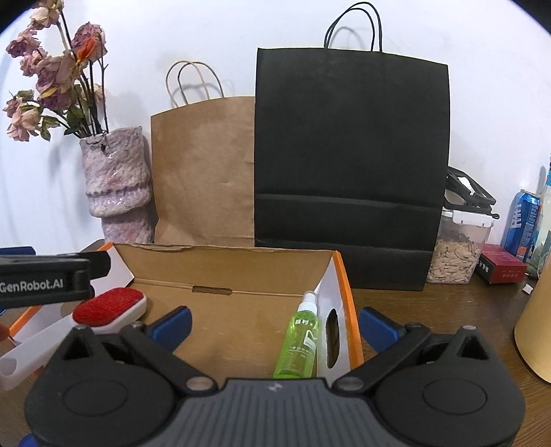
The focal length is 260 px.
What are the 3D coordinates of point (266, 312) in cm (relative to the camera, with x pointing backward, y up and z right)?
(-31.3, -8.0, -1.3)

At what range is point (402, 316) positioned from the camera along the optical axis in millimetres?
297

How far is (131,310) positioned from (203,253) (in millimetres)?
122

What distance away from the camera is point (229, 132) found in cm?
35.2

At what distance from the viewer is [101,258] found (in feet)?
0.484

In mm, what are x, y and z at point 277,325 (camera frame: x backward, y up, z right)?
(-292, -91, 1)

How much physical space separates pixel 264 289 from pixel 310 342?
0.128 meters

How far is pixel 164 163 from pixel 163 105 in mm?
128

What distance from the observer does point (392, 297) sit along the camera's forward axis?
1.098 ft

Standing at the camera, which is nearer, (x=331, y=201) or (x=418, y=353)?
(x=418, y=353)

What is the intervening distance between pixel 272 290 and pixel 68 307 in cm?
27.7

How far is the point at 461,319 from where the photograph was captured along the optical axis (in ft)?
0.898

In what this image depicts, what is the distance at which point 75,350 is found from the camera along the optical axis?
62mm

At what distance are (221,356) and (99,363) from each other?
21.2 centimetres

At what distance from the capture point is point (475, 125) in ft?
1.056

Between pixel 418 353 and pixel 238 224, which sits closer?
pixel 418 353

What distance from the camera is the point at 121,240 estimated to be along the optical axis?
41.8cm

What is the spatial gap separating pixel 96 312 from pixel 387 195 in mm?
367

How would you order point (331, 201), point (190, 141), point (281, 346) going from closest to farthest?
point (281, 346) → point (331, 201) → point (190, 141)

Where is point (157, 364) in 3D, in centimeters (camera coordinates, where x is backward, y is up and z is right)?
(-6.2, -3.3, -3.4)

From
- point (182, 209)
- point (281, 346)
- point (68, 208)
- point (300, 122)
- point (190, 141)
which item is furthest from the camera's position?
point (68, 208)

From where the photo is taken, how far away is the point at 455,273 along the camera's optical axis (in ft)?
1.118

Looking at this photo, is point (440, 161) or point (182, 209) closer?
point (440, 161)
